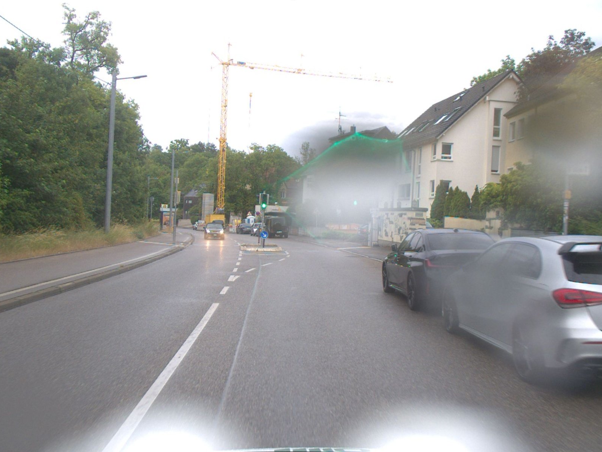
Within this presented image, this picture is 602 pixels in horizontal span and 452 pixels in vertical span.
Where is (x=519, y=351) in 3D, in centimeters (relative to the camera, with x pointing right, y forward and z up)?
(233, 654, -128)

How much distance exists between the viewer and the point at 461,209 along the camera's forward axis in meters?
41.8

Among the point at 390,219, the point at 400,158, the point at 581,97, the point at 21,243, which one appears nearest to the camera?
the point at 581,97

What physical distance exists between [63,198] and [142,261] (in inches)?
359

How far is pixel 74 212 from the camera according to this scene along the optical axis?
98.0 feet

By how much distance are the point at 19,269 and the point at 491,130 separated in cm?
3976

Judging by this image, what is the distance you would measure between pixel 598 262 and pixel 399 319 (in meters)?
4.38

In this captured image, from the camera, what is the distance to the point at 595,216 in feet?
46.9

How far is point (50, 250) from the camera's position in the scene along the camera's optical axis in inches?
851

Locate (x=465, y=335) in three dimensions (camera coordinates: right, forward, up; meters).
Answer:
(2.29, 8.51, -1.45)

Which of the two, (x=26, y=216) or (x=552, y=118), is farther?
(x=552, y=118)

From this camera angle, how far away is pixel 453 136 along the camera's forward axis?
155ft

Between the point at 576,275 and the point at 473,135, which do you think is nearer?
the point at 576,275

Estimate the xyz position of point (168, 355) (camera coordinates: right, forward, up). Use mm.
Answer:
(-1531, 7002, -1423)

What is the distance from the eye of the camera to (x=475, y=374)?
6.27 m

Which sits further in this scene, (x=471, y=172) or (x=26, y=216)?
(x=471, y=172)

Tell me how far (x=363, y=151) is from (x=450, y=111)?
20127 millimetres

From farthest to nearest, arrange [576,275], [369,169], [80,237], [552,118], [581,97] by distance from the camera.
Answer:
[369,169], [552,118], [80,237], [581,97], [576,275]

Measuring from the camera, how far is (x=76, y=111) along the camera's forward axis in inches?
1479

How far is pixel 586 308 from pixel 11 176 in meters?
22.8

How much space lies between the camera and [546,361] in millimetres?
5800

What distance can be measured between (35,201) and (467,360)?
69.8 ft

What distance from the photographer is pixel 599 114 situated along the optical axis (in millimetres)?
13259
